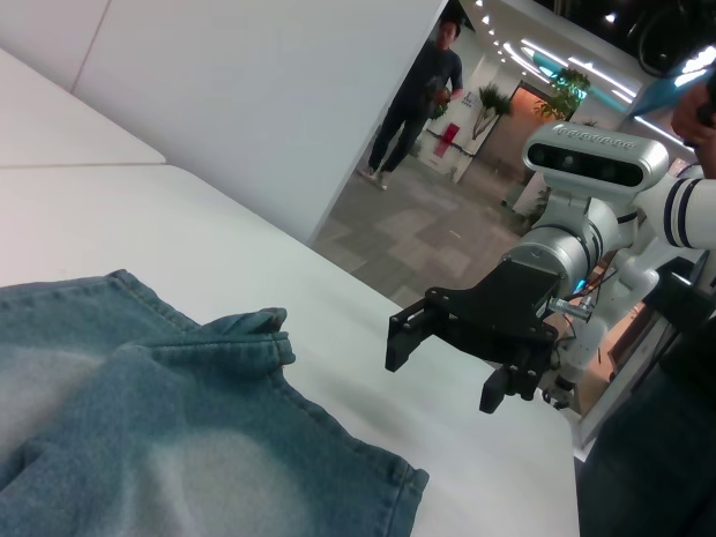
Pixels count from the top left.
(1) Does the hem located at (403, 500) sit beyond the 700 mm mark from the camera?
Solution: Nope
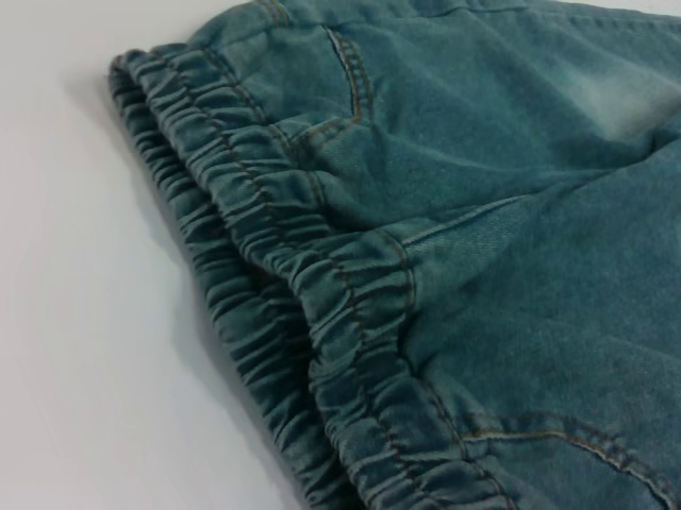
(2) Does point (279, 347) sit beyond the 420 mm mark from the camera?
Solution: Nope
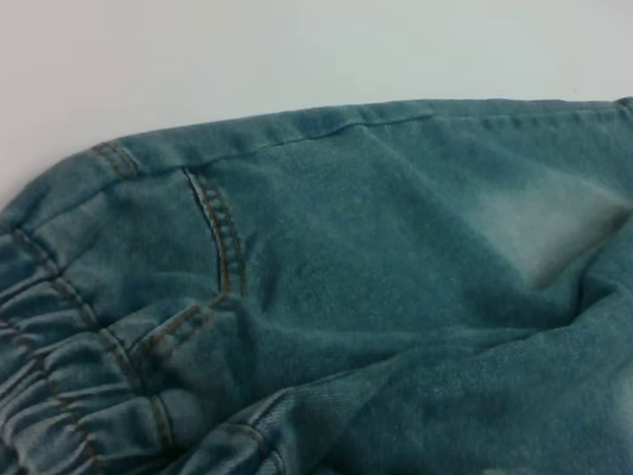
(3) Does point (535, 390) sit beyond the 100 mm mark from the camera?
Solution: Yep
